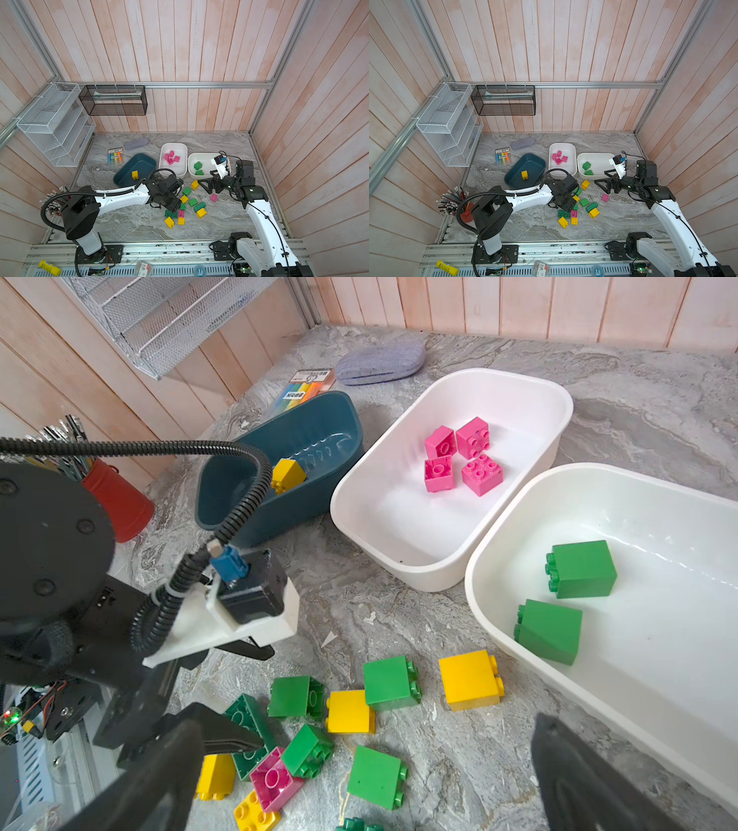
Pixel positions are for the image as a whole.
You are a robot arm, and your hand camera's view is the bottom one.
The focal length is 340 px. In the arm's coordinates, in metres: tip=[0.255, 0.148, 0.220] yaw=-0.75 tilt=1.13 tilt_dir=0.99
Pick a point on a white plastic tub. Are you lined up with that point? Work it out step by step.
White plastic tub: at (634, 485)
Where the gripper would land, going straight down: (455, 780)
Offset right in the picture ≈ 0.176 m
Offset up in the picture ≈ 0.171 m
Picture right, in the arm's axes = (cos(yaw), sin(yaw)) = (cos(-0.75), sin(-0.75)) = (0.732, -0.682)
Picture up, in the arm's axes = (-sin(yaw), cos(yaw)) = (0.682, 0.732)
Move = offset right * picture right + offset up * picture up = 0.176 * (0.732, -0.682) + 0.171 * (0.682, 0.732) = (0.245, 0.005) m
Target = tip + move = (0.255, 0.148) + (0.245, 0.005) = (0.500, 0.153) m
Length of the move = sqrt(0.245^2 + 0.005^2) = 0.245 m
Lined up (within 0.02 m)? 0.245 >= 0.02, so no
